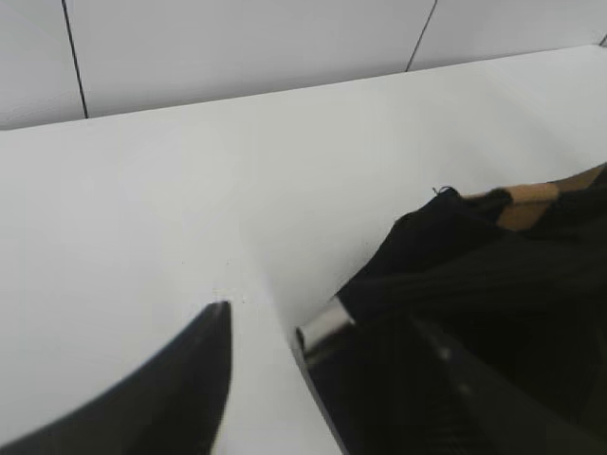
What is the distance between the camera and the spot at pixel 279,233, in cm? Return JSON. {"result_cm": 38.7}
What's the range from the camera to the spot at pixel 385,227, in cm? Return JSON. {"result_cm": 41.6}
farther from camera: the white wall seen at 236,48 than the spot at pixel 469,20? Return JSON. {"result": false}
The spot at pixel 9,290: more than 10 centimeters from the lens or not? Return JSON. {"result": true}
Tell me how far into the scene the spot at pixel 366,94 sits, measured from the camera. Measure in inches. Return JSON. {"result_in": 20.4}
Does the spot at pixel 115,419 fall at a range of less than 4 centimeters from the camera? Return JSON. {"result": false}
